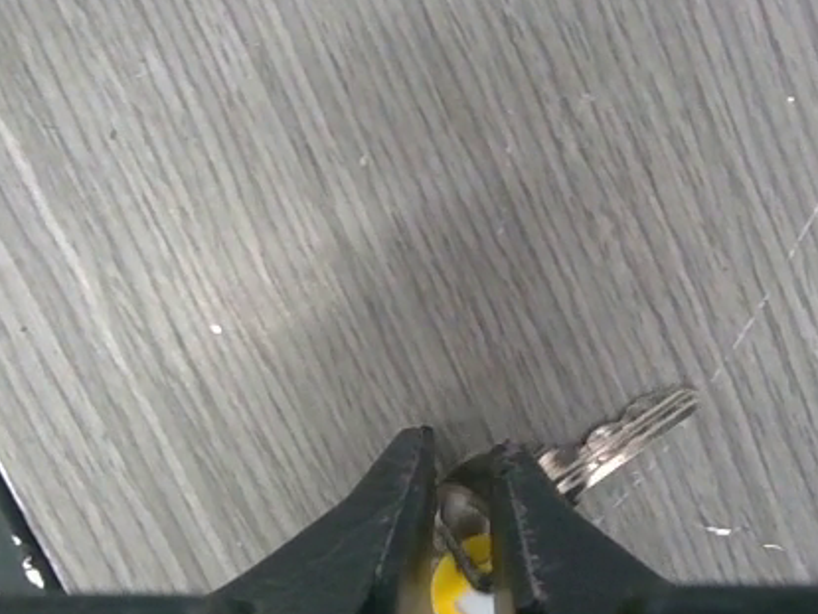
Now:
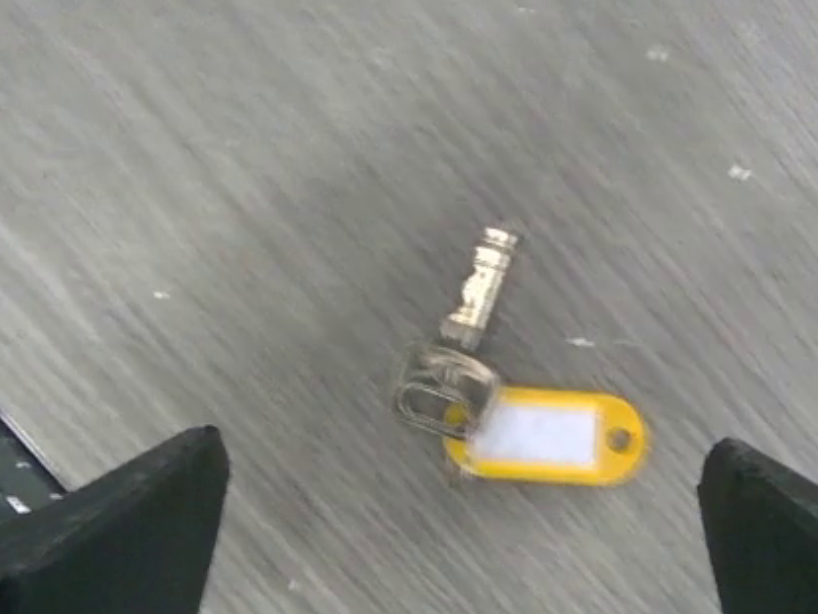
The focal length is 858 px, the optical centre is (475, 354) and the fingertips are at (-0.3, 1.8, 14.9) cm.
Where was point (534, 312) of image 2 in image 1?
[677, 481]
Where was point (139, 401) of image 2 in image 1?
[152, 452]
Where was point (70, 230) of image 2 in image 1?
[123, 214]
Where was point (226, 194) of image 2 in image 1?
[336, 224]
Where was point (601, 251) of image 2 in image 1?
[784, 429]
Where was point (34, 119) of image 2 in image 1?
[118, 58]
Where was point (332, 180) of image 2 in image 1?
[477, 243]
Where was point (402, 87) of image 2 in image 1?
[597, 155]
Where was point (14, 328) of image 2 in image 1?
[18, 318]
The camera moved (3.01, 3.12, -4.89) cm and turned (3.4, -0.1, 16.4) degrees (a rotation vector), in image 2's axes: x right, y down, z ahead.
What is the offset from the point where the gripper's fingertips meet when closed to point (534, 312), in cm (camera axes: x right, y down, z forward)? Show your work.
Same point in image 1: (677, 481)
Lens distortion: small
Corrected for the turn = (677, 481) rotated by (-3.4, 0.1, -16.4) degrees = (715, 470)
Disparity in x = 715 − 534 = 181 px
Pixels from centre = 715 − 475 = 240 px
Depth = (focal length × move right − pixels from centre × move ahead) / disparity = (858 × 3.01 − 240 × (-4.89)) / 181 = (2582.58 − (-1173.6)) / 181 = 3756.18 / 181 = 20.8 cm
Right of the camera = (x − centre x) × depth / focal length = (534 − 475) × 20.8 / 858 = 1.4 cm
Down from the camera = (y − centre y) × depth / focal length = (312 − 354) × 20.8 / 858 = -1.0 cm
From the fingertips = (right, down, depth) − fingertips = (1.4, -1.0, 20.8) − (-0.3, 1.8, 14.9) = (1.7, -2.8, 5.9) cm
Is that point where the fingertips would close? no
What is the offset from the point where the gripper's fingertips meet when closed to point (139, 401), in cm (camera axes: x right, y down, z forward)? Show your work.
Same point in image 1: (152, 452)
Lens distortion: small
Corrected for the turn = (152, 452) rotated by (-3.4, 0.1, -16.4) degrees = (198, 592)
Disparity in y = 592 − 401 = 191 px
Pixels from centre = 592 − 354 = 238 px
Depth = (focal length × move down − pixels from centre × move ahead) / disparity = (858 × 3.12 − 238 × (-4.89)) / 191 = (2676.96 − (-1163.82)) / 191 = 3840.78 / 191 = 20.1 cm
Right of the camera = (x − centre x) × depth / focal length = (139 − 475) × 20.1 / 858 = -7.9 cm
Down from the camera = (y − centre y) × depth / focal length = (401 − 354) × 20.1 / 858 = 1.1 cm
From the fingertips = (right, down, depth) − fingertips = (-7.9, 1.1, 20.1) − (-0.3, 1.8, 14.9) = (-7.6, -0.7, 5.2) cm
Is that point where the fingertips would close? no
